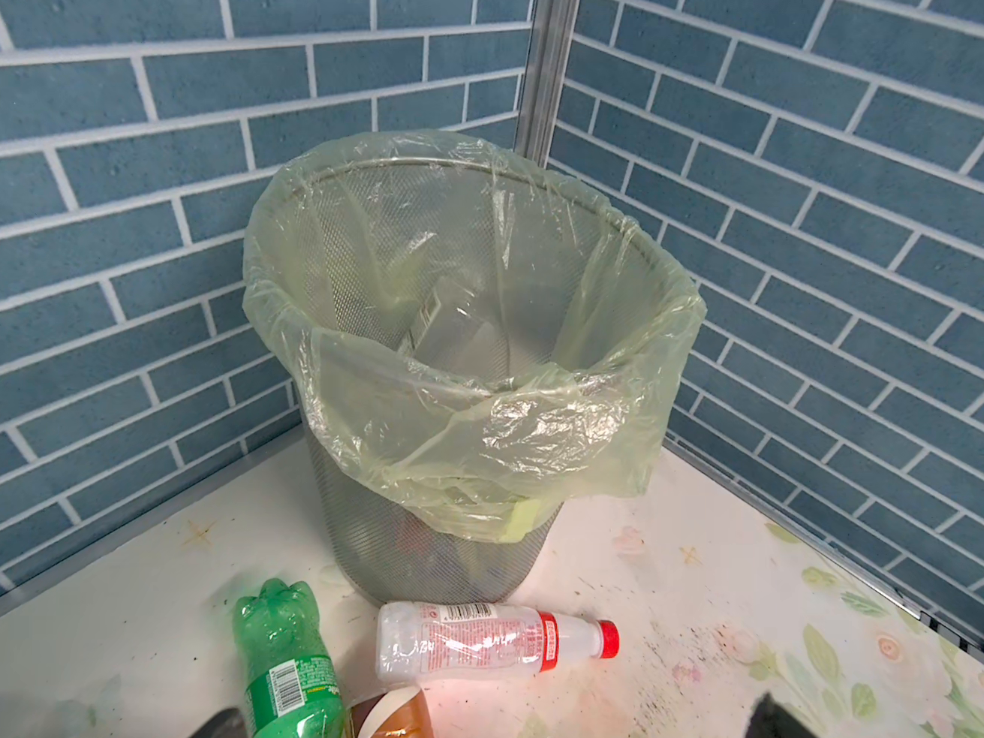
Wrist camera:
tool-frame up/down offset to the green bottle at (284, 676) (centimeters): down by 21.1
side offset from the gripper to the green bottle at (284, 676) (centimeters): left by 14.3
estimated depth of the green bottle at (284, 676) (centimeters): 35.4
